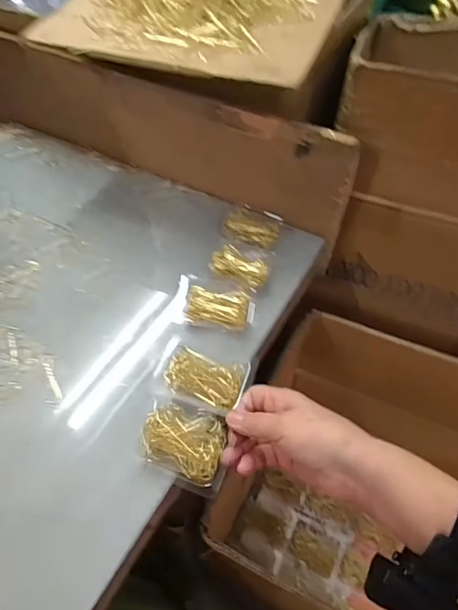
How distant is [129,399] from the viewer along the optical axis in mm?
441

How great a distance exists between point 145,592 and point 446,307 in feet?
1.905

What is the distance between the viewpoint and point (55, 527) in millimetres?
366

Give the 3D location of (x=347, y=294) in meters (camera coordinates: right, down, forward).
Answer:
(0.187, -0.016, 0.697)

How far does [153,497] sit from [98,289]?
0.261 meters

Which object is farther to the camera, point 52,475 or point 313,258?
point 313,258

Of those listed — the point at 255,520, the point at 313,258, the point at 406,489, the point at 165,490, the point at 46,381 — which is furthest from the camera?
the point at 255,520

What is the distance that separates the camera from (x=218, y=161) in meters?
0.620

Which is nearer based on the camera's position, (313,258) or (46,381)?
(46,381)

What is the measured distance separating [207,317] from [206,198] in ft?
0.739

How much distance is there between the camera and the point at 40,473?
0.392 meters

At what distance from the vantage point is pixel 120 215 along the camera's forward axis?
0.629 m

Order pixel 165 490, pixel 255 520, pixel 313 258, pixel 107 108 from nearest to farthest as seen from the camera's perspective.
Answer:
pixel 165 490, pixel 313 258, pixel 107 108, pixel 255 520

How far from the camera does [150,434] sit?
390 mm

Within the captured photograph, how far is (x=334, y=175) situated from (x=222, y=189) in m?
0.184

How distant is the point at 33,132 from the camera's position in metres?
0.765

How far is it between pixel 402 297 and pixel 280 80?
1.223 ft

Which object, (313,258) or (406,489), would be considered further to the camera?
(313,258)

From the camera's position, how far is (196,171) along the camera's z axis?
2.137 feet

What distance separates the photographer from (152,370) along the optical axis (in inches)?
18.23

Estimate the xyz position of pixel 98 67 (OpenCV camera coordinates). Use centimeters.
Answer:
(-17.9, -32.4, 59.3)

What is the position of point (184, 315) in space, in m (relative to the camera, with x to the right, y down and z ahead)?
(-0.051, 0.013, 0.507)

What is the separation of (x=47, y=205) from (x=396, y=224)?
0.493 metres
